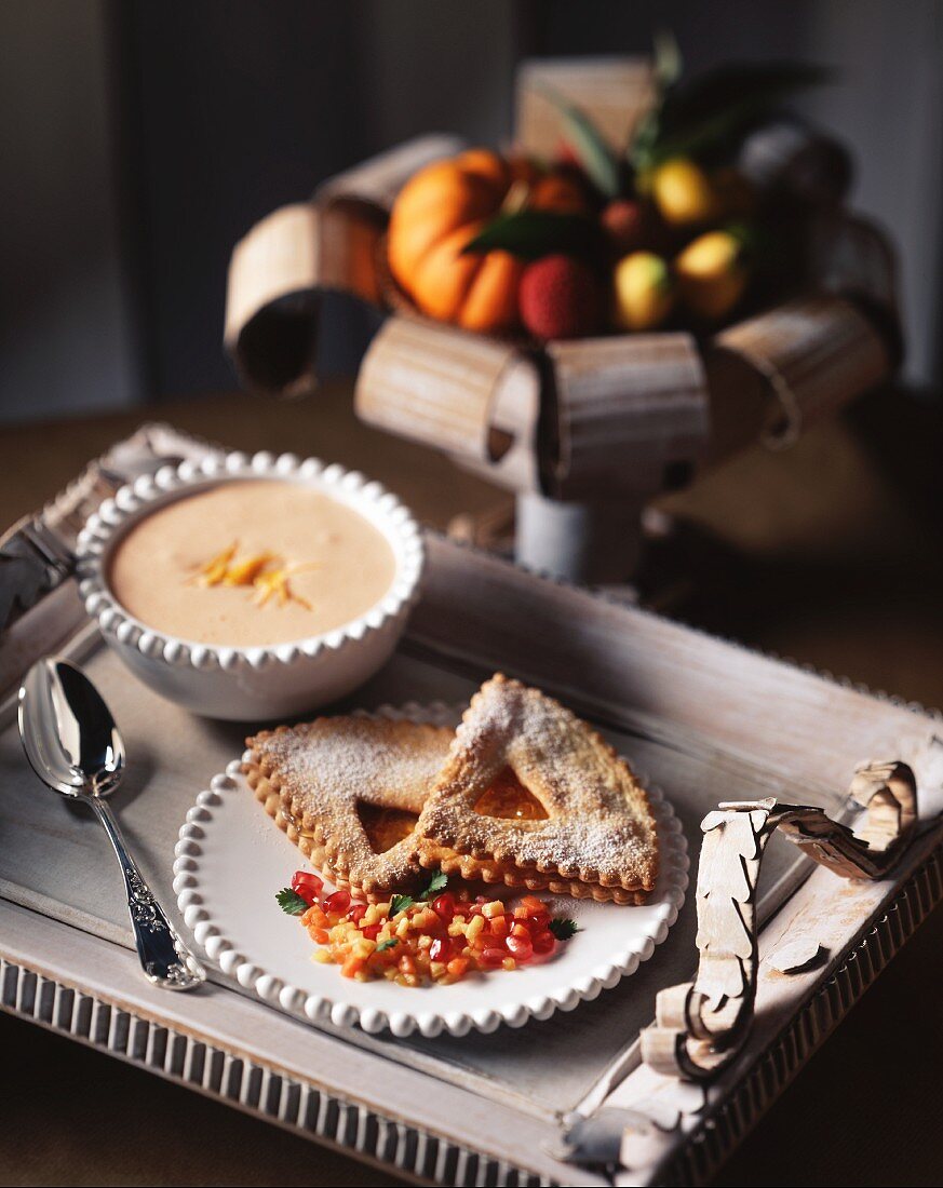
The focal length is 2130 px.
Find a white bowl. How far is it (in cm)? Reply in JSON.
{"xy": [269, 663], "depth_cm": 90.0}
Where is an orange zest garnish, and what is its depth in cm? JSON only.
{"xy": [254, 575], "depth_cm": 95.2}
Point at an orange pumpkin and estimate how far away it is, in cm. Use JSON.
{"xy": [454, 225], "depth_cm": 110.3}
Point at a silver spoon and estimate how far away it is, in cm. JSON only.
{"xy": [88, 780], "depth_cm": 89.4}
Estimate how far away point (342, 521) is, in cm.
99.6
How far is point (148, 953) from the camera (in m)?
0.817
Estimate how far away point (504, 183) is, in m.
1.134
